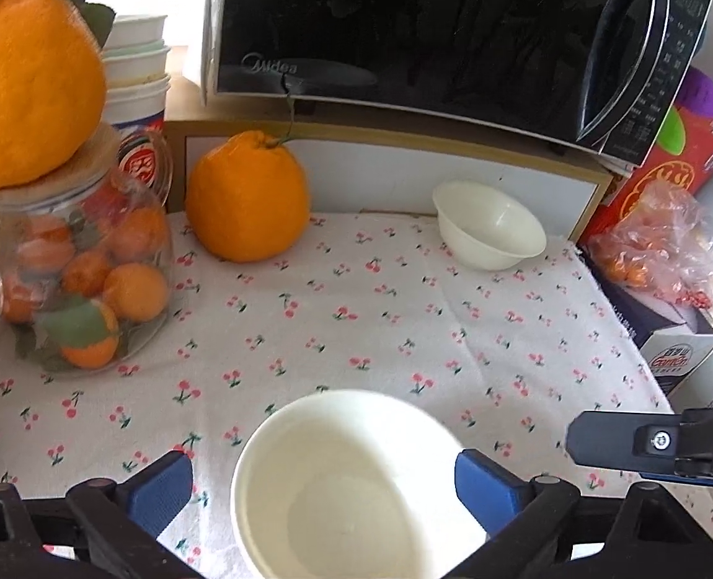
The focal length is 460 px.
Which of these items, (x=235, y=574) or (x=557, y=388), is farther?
(x=557, y=388)

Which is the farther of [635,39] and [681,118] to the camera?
[681,118]

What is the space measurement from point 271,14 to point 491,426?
32.0 centimetres

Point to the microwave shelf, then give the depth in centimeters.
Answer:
[389, 140], 42.3 centimeters

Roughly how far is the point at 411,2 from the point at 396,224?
212 mm

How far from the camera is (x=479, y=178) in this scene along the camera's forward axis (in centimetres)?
47.4

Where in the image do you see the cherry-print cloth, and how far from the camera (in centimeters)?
(358, 330), 33.1 centimeters

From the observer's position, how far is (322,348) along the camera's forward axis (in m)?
0.31

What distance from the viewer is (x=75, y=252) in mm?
221

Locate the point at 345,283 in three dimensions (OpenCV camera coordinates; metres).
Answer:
(-0.009, -0.005, 0.365)

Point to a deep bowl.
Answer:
[347,485]

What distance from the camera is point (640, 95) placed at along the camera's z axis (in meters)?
0.35

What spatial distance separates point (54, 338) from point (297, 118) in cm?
27.9

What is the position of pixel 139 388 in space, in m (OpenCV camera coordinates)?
(-0.130, 0.057, 0.250)

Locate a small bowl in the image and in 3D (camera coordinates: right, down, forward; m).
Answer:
(490, 224), at (0.136, -0.068, 0.455)

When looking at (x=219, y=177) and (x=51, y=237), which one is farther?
(x=219, y=177)

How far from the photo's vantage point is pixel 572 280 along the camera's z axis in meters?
0.45

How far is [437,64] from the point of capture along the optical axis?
33.4 cm

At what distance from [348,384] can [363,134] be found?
23.7cm

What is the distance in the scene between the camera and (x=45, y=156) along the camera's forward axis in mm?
166

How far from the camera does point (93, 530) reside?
65mm
